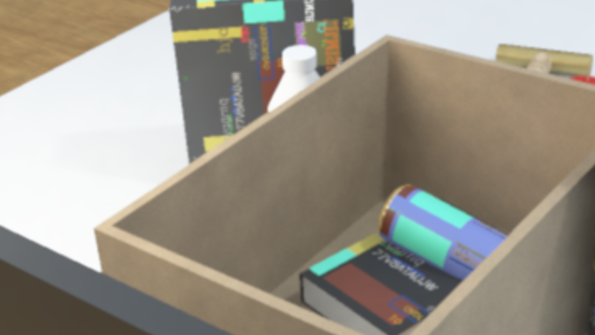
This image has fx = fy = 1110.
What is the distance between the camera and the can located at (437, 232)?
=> 0.935 m
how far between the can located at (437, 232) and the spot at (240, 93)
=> 0.267 m
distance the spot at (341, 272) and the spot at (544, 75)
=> 0.241 m
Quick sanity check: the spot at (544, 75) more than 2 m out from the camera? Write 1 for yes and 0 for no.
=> 0
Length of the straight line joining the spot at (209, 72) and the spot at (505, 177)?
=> 0.301 m
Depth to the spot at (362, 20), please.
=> 1.492 m
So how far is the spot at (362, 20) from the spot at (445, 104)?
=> 0.492 m
